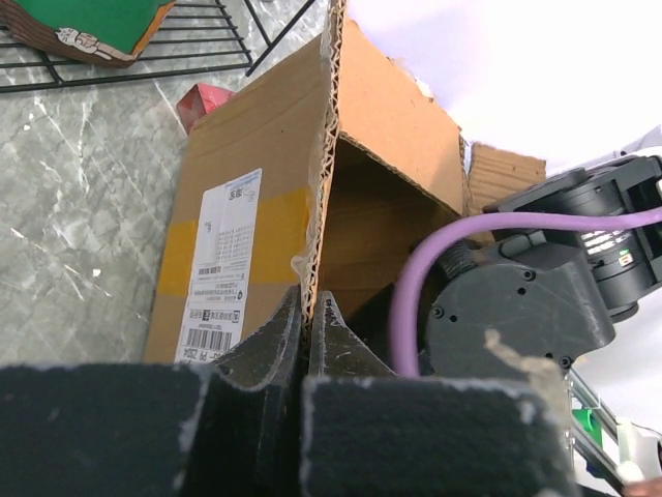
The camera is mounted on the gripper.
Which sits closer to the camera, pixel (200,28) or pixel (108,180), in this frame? pixel (108,180)
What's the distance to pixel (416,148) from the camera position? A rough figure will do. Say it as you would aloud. two hundred fifty-nine millimetres
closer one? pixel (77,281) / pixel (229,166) pixel (229,166)
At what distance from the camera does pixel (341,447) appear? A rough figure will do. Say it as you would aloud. thirty millimetres
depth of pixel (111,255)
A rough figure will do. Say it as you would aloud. three hundred twenty millimetres
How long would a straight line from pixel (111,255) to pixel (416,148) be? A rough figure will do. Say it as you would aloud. two hundred forty-seven millimetres
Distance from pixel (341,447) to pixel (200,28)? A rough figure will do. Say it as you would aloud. five hundred six millimetres
